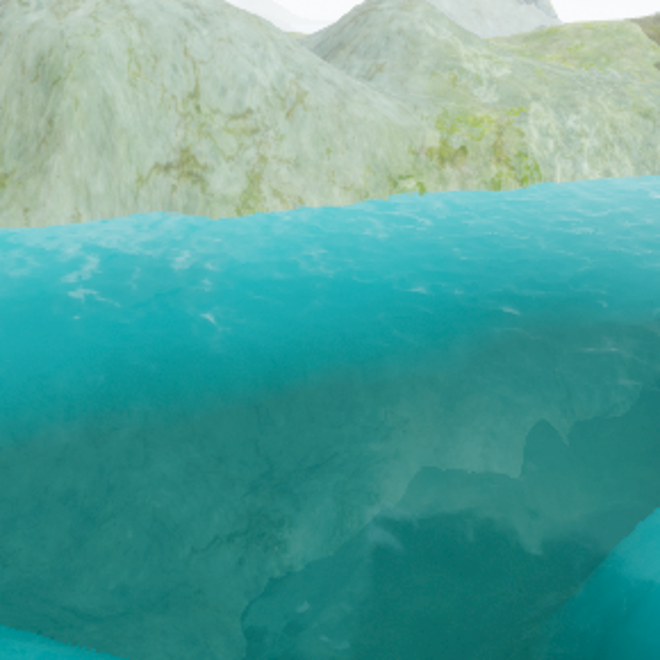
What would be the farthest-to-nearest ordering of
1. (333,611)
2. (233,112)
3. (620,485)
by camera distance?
(233,112) > (620,485) > (333,611)

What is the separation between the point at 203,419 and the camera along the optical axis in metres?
24.2

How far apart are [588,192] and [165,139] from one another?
18.2 meters

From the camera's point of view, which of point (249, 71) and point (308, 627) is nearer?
point (308, 627)

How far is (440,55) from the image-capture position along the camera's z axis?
116 ft

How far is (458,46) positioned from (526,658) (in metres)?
29.7

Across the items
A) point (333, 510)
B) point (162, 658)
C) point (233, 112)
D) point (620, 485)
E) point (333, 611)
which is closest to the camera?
point (162, 658)

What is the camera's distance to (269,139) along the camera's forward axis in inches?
1171

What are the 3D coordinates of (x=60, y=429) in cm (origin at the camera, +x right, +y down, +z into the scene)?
(-742, 253, 2393)

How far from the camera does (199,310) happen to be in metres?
26.0

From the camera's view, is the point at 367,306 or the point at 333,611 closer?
the point at 333,611

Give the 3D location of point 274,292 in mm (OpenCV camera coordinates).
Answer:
(-1777, -1467, 26484)

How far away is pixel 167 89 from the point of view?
28887 millimetres

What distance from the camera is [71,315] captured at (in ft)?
86.2

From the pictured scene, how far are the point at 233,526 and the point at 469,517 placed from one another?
6.64 metres

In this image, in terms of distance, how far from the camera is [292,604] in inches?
864

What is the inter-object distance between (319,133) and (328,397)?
1134 cm

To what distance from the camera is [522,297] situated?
28.5 meters

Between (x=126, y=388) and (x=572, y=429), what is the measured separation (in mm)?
14821

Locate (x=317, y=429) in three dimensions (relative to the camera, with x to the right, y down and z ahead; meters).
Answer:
(-0.19, 2.96, 24.79)

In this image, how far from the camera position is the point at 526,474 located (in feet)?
77.6

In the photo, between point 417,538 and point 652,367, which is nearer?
point 417,538

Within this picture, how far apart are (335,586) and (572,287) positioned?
14.4 meters
